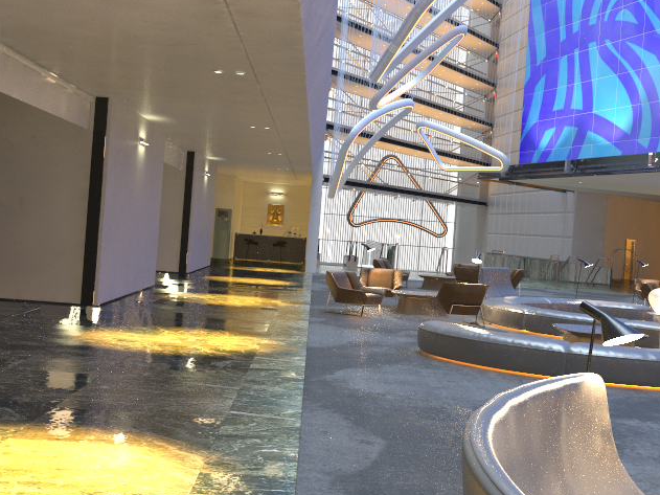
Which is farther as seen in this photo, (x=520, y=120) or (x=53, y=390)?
(x=520, y=120)

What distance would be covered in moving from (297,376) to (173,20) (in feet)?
12.5

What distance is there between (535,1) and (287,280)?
2143cm

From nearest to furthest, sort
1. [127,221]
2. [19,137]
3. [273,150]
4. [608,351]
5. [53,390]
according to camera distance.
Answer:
[53,390]
[608,351]
[19,137]
[127,221]
[273,150]

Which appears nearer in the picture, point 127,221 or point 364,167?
point 127,221

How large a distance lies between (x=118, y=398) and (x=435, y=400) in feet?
9.59

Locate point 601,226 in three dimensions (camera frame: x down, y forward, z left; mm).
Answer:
(-1041, 45865, -13463)

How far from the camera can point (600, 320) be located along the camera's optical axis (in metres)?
4.14

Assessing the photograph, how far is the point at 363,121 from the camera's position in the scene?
106 feet

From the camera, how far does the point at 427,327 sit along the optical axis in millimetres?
11931

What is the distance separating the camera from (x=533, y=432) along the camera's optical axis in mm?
3465

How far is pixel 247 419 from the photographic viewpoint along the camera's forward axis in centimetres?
737

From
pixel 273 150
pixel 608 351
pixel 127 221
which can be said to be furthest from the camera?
pixel 273 150

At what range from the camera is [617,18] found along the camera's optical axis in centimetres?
3471

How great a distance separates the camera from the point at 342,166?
3365cm

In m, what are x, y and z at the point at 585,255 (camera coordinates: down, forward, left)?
(0.41, 45.89, -12.63)

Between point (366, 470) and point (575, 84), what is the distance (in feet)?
110

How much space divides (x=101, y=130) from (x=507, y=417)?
42.8ft

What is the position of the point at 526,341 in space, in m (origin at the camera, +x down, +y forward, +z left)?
(1.09, 10.79, -2.28)

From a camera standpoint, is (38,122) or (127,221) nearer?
(38,122)

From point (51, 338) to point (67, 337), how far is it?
23 centimetres

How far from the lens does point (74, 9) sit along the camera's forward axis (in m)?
8.80

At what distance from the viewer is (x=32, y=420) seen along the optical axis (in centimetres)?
681
